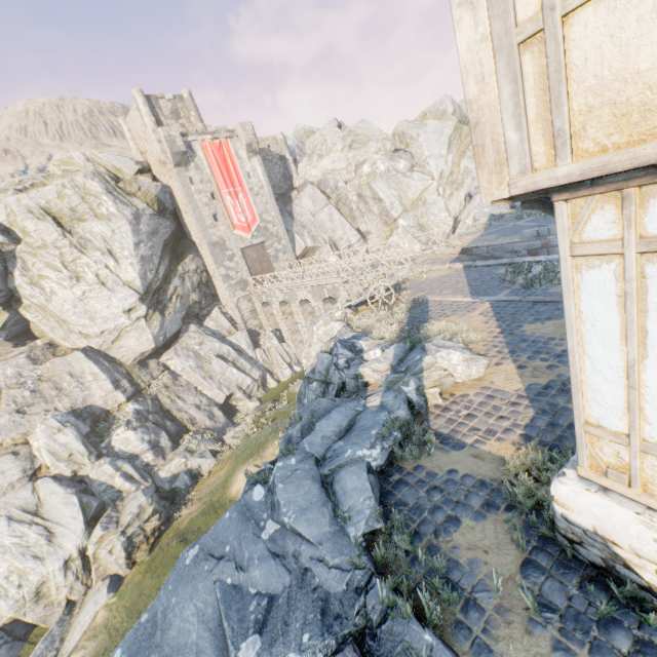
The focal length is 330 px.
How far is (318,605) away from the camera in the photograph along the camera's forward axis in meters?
3.84

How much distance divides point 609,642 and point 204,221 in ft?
105

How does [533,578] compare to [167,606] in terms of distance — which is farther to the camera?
[167,606]

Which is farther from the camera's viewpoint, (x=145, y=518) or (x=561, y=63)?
(x=145, y=518)

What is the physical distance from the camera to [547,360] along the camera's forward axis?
720 cm

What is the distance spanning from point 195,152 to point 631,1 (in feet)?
108

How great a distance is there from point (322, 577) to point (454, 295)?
1108 cm

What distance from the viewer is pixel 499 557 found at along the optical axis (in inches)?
155

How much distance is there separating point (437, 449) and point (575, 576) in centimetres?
246

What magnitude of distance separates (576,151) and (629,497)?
319 centimetres

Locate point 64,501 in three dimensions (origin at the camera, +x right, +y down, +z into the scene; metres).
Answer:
(-14.32, 9.37, 17.80)

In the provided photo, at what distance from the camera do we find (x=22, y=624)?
15.4m

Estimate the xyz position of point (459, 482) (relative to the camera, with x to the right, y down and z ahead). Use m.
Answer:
(2.02, 2.38, 5.07)

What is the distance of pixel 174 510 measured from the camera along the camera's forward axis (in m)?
19.1

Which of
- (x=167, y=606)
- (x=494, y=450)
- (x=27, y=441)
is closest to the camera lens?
(x=167, y=606)

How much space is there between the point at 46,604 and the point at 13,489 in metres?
6.55

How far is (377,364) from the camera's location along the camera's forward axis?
8.86m

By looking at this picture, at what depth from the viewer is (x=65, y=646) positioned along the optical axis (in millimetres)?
14039

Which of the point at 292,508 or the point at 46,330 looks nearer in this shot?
the point at 292,508

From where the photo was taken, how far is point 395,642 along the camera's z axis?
333cm

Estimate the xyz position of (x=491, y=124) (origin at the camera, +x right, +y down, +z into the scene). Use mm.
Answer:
(1304, -1633, 2633)

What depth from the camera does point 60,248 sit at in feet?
77.7

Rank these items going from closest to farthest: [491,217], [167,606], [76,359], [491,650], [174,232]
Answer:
[491,650] < [167,606] < [76,359] < [491,217] < [174,232]
